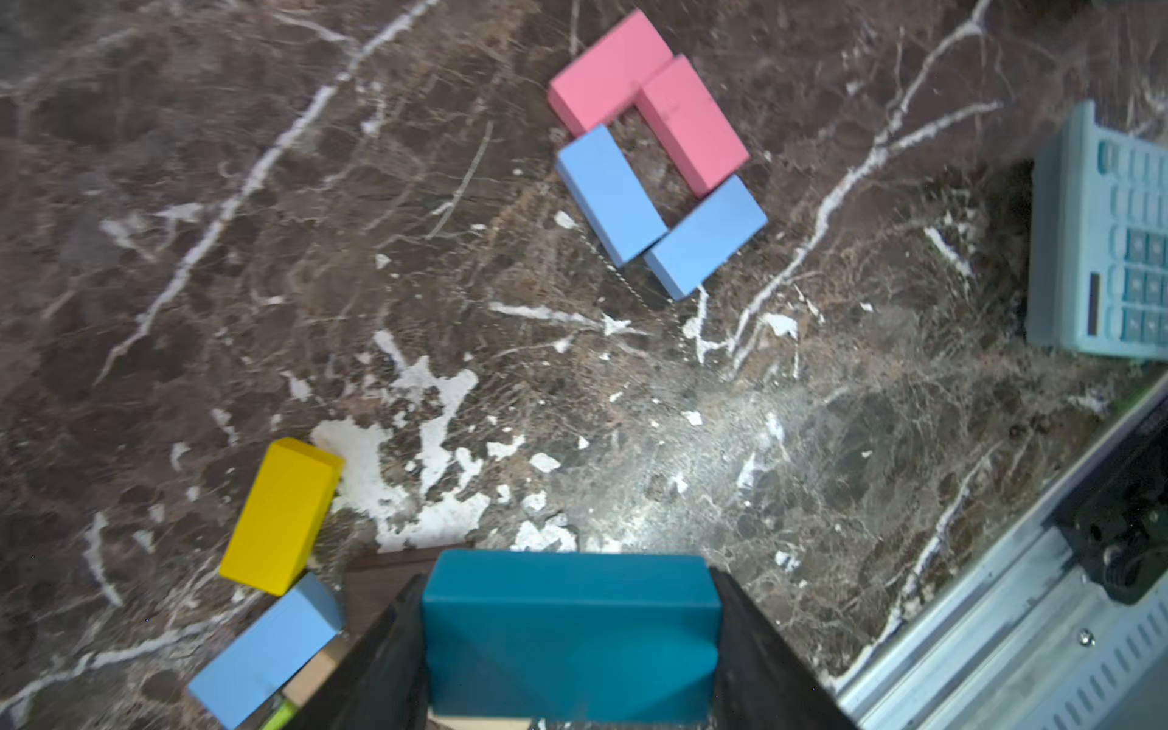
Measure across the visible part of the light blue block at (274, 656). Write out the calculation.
True span ≈ 2.9 cm
Edges: (248, 628), (292, 676)
Apparent span = sqrt((292 - 248)^2 + (676 - 628)^2) = 65 px
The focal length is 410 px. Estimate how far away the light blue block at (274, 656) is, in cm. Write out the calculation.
Distance from the camera = focal length * true span / apparent span = 410 * 2.9 / 65 = 18.3 cm
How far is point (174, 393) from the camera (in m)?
0.20
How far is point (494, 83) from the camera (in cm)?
21.4
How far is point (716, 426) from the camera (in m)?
0.23
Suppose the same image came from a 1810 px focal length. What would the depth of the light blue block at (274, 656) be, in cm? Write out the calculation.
Distance from the camera = focal length * true span / apparent span = 1810 * 2.9 / 65 = 80.8 cm
